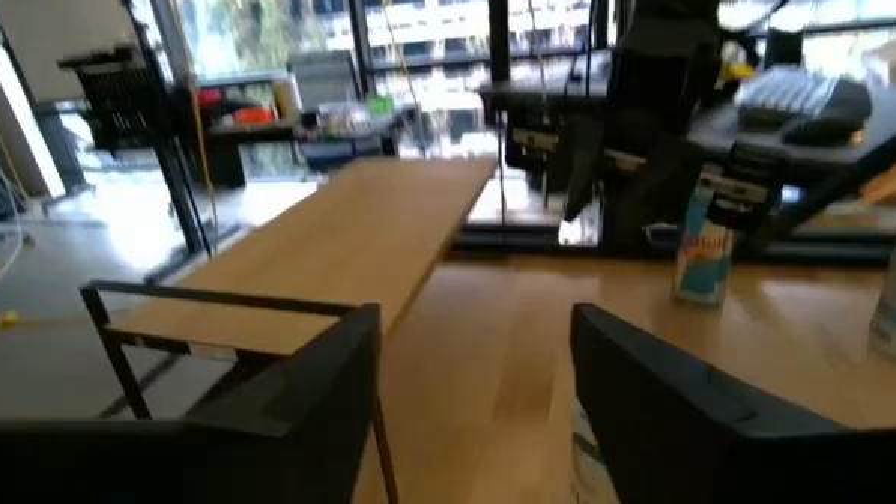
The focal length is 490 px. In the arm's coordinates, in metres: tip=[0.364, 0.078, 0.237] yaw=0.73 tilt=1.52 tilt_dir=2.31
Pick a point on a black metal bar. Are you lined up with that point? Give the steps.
Black metal bar: pixel (90, 295)
Going straight down, the gripper lands: below the picture
Gap right in the picture ≈ -0.241 m
Gap up in the picture ≈ 0.181 m
Picture right, in the arm's axes = (cos(yaw), sin(yaw)) = (cos(0.73), sin(0.73)) = (0.745, 0.667)
Picture up, in the arm's axes = (-sin(yaw), cos(yaw)) = (-0.667, 0.745)
Move = gap right · picture right + gap up · picture up = -0.241 · (0.745, 0.667) + 0.181 · (-0.667, 0.745) = (-0.300, -0.026) m
Goal = tip + move = (0.364, 0.078) + (-0.300, -0.026) = (0.064, 0.052) m
Length of the move = √((-0.300)² + (-0.026)²) = 0.301 m
Lined up (within 0.02 m)? 0.301 ≥ 0.02, so no
